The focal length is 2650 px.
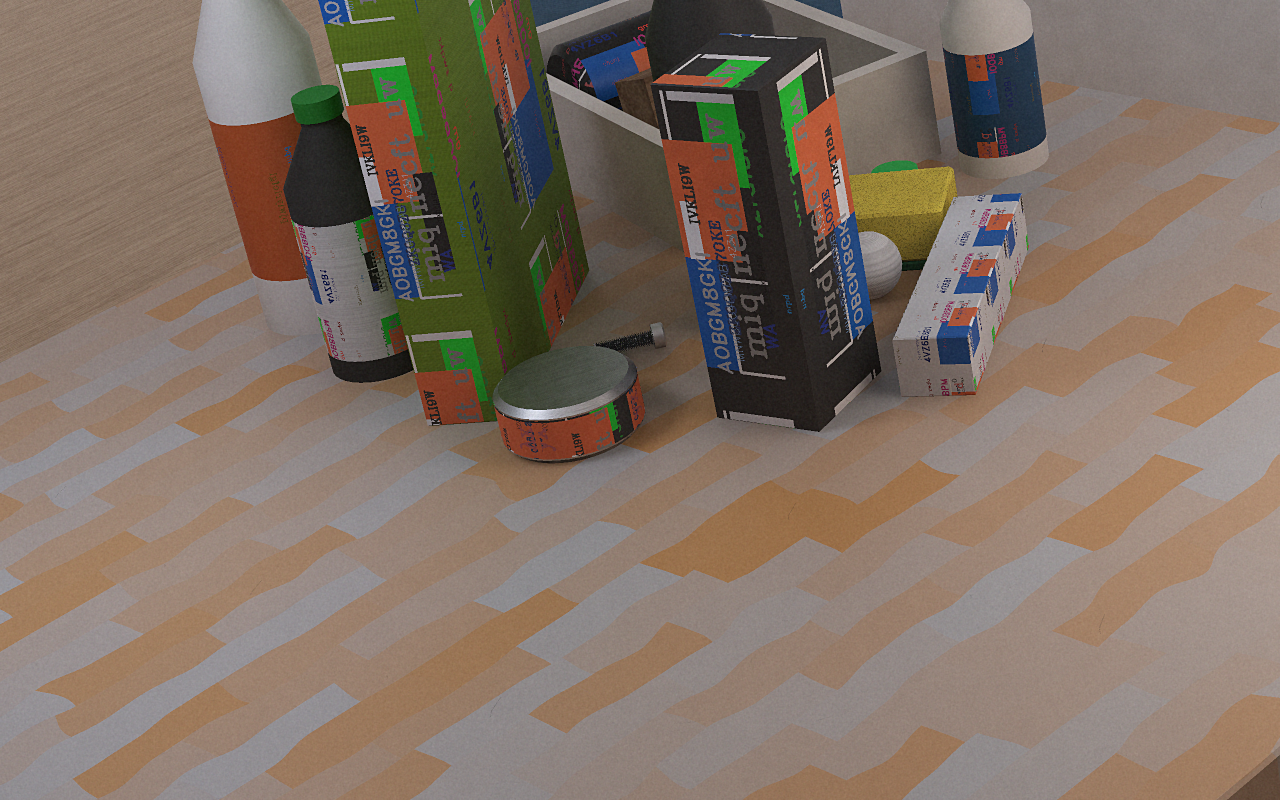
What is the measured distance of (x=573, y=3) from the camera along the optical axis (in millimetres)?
3470

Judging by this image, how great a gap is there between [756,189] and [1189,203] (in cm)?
36.5

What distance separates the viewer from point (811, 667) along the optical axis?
1.28 metres

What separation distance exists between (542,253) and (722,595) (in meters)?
0.36

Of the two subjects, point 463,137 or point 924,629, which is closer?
point 924,629

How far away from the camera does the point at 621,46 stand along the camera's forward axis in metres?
1.91

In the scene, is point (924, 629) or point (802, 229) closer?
point (924, 629)

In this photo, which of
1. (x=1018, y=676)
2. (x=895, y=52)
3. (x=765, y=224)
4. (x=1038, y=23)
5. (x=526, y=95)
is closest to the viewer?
(x=1018, y=676)

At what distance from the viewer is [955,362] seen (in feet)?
4.87

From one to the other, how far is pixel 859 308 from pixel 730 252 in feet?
0.31

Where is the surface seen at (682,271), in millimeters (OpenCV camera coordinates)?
(27, -83, 1715)

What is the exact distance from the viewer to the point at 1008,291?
158.5 cm

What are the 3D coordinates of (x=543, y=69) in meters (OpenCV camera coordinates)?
(-0.061, -0.209, 1.675)

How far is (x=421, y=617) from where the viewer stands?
139.3 centimetres

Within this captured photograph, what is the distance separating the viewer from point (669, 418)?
1.54 m

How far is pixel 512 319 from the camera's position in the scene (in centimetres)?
158.0

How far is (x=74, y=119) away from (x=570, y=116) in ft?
10.73

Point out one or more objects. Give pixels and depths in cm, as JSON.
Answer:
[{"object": "bolt", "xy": [638, 339], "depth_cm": 161.6}, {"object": "can", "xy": [569, 404], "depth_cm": 150.0}]
